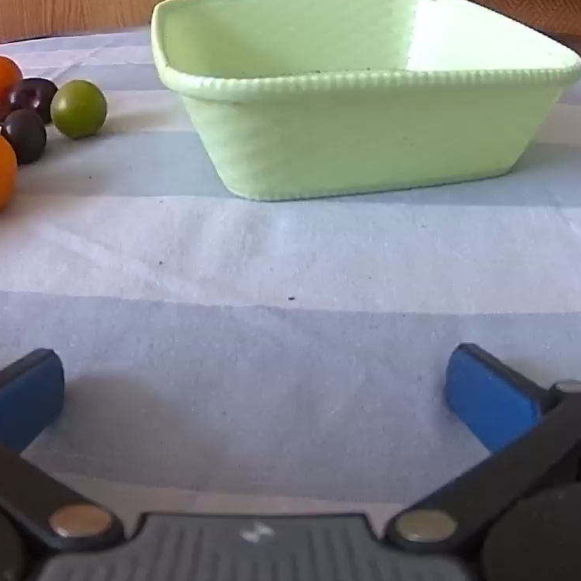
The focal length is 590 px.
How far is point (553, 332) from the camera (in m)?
0.159
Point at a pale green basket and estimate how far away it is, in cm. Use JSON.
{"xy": [329, 88], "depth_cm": 18.0}
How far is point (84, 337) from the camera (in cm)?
16.7
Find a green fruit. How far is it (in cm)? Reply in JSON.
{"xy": [77, 102], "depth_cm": 27.1}
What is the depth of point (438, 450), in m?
0.130
